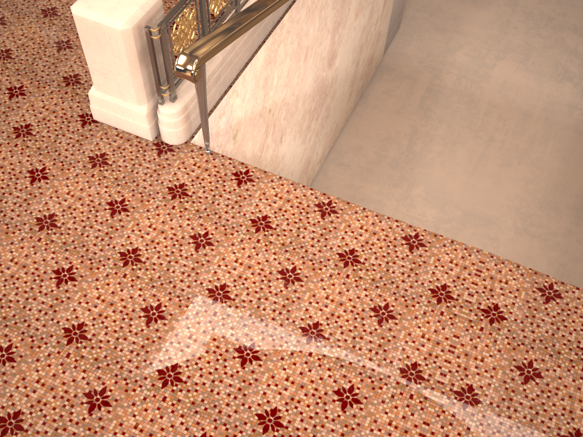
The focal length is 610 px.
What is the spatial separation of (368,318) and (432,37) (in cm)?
738

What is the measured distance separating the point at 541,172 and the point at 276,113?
4.30 meters

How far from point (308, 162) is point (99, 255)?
161 inches

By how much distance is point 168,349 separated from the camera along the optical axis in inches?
125

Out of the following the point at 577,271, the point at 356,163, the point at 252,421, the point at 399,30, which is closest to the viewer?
the point at 252,421

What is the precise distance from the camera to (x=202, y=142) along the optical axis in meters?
4.26

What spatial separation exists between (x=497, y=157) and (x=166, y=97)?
5545 millimetres

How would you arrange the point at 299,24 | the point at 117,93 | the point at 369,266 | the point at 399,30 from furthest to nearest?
1. the point at 399,30
2. the point at 299,24
3. the point at 117,93
4. the point at 369,266

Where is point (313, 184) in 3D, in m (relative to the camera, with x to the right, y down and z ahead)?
(0.28, -0.43, 7.85)

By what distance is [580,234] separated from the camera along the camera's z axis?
7518 millimetres

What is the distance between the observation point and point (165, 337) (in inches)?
127

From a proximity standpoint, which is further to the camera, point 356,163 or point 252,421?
point 356,163

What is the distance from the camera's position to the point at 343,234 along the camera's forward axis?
145 inches

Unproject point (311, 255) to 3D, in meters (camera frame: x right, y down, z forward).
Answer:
(0.11, 0.22, 3.57)

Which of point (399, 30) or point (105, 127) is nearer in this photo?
point (105, 127)

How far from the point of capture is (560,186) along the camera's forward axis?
798 cm

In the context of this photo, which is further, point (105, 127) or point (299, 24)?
point (299, 24)

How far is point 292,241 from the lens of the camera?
363 cm

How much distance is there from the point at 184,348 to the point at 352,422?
953mm

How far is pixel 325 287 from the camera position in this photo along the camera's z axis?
345cm

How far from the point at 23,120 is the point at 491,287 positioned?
124 inches

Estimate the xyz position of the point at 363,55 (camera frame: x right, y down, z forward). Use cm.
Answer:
(92, -205, 805)

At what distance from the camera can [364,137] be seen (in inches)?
330
